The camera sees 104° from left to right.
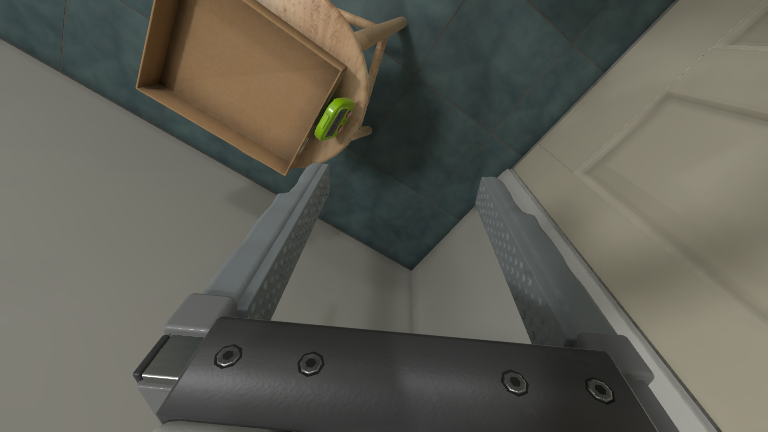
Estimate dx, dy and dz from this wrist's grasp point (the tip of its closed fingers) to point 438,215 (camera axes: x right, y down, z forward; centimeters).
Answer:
(19.0, 1.6, 95.5)

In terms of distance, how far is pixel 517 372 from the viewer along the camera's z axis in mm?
57

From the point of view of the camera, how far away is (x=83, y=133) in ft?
2.711

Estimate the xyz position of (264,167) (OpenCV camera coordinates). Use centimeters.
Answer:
(-41.6, -16.9, 106.1)

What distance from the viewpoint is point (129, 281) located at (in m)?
0.631

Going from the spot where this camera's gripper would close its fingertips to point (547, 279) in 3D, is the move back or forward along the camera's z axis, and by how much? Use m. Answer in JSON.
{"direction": "back", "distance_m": 0.072}

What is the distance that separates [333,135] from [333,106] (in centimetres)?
6.9

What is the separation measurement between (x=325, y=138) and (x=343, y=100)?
63 millimetres

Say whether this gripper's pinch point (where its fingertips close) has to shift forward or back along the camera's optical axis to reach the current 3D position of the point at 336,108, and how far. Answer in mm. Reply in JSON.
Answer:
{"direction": "forward", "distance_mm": 272}

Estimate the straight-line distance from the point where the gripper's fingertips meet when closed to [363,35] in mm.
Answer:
486

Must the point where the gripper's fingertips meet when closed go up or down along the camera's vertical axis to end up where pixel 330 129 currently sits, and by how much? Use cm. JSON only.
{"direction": "up", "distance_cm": 11.6}

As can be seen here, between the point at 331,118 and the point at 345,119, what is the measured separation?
58 millimetres

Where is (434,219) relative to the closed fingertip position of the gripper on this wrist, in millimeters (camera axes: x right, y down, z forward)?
(177, 30, 965)

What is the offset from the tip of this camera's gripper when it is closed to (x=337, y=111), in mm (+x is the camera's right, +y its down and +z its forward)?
(-78, -134, 276)

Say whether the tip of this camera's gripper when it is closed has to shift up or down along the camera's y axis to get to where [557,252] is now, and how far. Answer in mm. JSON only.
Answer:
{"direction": "down", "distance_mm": 30}

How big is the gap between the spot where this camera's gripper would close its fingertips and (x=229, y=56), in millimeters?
459

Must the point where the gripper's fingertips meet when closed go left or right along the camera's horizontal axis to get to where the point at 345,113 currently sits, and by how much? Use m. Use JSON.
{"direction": "left", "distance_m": 0.071}

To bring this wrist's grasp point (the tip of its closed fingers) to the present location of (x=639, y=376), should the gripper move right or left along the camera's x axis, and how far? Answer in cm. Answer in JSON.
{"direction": "right", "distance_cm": 4.6}

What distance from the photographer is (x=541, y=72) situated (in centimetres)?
86.2

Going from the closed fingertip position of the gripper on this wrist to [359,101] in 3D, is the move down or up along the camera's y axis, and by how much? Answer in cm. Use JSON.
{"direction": "up", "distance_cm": 17.0}
